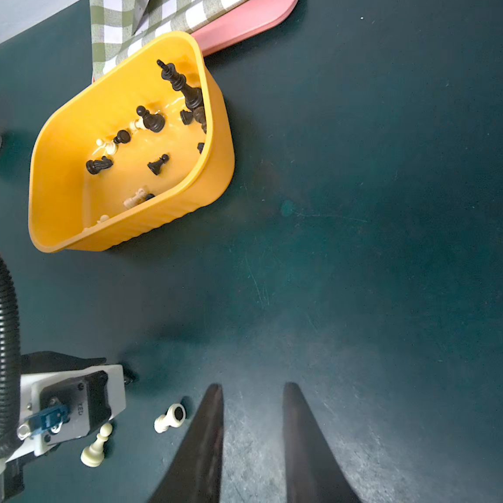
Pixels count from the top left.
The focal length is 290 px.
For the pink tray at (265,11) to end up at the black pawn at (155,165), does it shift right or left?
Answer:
left
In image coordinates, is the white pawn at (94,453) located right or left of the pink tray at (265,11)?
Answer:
left
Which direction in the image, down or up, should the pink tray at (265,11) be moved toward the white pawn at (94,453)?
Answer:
down
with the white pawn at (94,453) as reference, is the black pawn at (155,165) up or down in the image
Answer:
up
